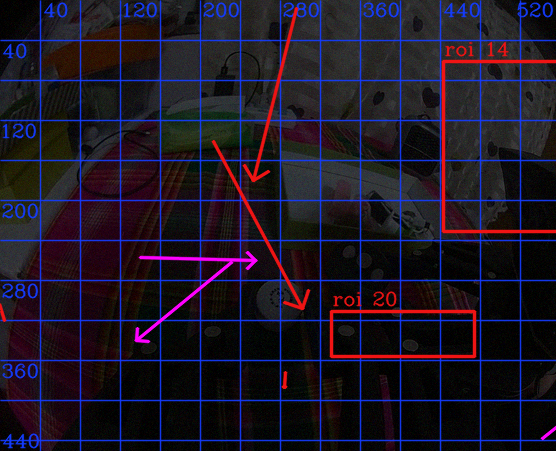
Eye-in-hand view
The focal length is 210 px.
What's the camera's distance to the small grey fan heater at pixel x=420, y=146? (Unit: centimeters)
34.9 centimeters

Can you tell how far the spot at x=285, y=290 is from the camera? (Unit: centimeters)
11.5 centimeters

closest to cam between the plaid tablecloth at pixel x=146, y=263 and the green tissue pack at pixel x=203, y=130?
The plaid tablecloth

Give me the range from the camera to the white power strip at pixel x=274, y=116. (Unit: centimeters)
37.5 centimeters

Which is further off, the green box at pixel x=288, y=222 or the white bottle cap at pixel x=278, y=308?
The green box

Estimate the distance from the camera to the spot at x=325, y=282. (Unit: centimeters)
16.8 centimeters

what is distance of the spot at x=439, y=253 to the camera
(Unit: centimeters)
12.4 centimeters

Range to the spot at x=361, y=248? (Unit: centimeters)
14.2 centimeters

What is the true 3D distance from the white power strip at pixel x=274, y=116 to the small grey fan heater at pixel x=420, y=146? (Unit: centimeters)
31.4 centimeters

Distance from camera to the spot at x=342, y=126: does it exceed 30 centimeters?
Yes

